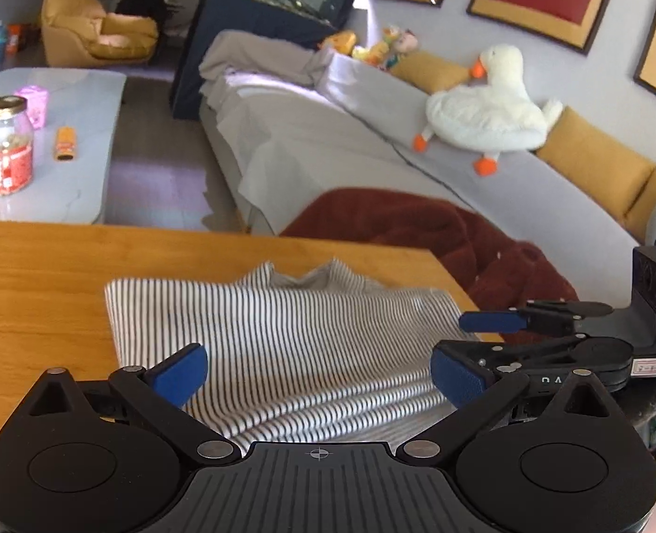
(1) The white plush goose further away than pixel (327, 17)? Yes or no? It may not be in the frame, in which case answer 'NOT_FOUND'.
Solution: No
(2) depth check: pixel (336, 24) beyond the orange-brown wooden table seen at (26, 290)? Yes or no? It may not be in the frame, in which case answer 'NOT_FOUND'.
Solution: Yes
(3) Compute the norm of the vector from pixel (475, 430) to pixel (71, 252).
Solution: 11.2 inches
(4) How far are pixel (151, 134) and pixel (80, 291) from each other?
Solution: 69.9 inches
